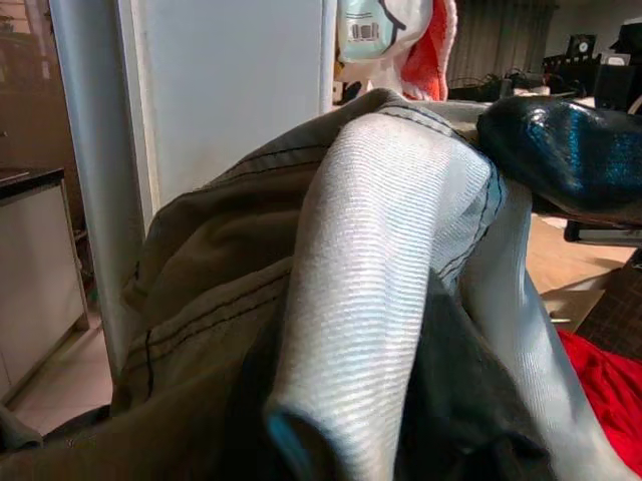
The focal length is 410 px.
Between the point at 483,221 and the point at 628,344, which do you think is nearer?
the point at 483,221

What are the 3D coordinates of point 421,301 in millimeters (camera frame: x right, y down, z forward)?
(15, 9, 63)

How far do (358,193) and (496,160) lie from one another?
0.056 meters

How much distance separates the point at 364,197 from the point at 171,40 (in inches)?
11.18

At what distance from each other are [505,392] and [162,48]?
310mm

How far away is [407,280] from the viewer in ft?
0.202

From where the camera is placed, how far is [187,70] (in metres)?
0.294

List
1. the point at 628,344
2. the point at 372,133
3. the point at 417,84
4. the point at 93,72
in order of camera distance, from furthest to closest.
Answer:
the point at 628,344 → the point at 417,84 → the point at 93,72 → the point at 372,133

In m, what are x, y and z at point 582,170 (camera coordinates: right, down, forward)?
(0.062, -0.017, 0.098)

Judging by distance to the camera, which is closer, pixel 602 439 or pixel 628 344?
pixel 602 439

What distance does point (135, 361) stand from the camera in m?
0.110

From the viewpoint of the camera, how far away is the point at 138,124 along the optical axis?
296 mm

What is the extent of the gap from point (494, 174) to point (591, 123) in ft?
0.086

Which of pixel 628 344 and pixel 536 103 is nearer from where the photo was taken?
pixel 536 103

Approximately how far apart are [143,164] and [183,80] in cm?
6.9

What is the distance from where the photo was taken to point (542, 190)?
4.01 inches

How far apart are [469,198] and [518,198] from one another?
22 mm

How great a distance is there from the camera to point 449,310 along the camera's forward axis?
0.212 ft

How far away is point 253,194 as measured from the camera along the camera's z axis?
12.1 cm

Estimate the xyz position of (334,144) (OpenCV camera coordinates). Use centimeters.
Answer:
(0.2, -1.7, 7.2)

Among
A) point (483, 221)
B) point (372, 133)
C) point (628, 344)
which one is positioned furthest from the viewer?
point (628, 344)

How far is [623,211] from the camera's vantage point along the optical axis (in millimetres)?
104

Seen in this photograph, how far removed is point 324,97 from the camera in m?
0.322
